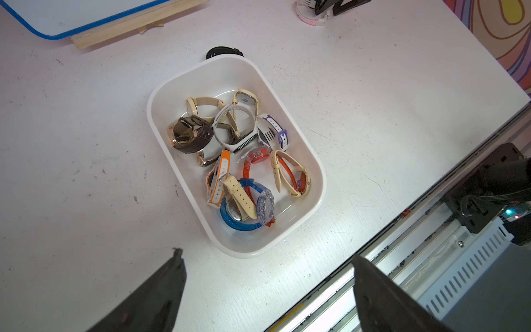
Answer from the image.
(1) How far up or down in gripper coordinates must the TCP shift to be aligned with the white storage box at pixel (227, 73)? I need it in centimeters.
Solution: 7.5 centimeters up
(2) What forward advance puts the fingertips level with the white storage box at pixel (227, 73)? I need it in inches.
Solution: around 10.2 inches
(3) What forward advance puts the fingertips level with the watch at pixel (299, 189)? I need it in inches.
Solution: around 6.7 inches
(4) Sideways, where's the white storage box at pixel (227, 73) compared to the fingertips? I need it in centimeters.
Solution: 6.1 centimeters to the left
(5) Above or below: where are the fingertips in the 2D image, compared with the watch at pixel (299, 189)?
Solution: below
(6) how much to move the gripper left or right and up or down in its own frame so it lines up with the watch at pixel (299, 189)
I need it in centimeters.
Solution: 5.0 centimeters to the right, then 7.1 centimeters down
